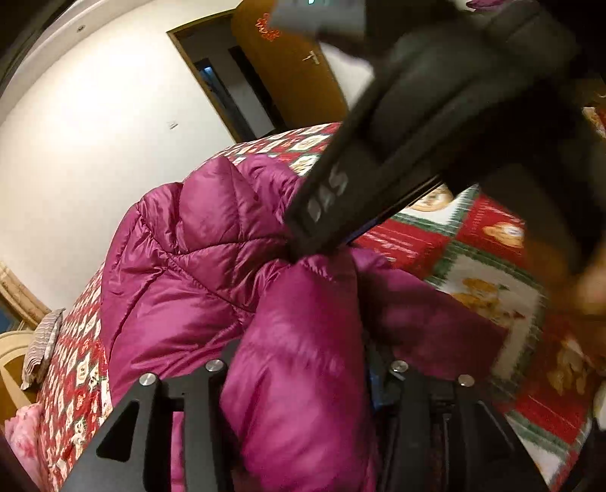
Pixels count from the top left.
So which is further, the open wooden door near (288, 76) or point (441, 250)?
The open wooden door near (288, 76)
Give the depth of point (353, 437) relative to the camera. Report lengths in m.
0.050 m
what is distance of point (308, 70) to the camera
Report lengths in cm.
165.0 cm
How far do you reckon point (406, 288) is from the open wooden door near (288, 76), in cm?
258.4 cm
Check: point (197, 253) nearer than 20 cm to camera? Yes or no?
Yes
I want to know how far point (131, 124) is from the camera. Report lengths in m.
1.330 m
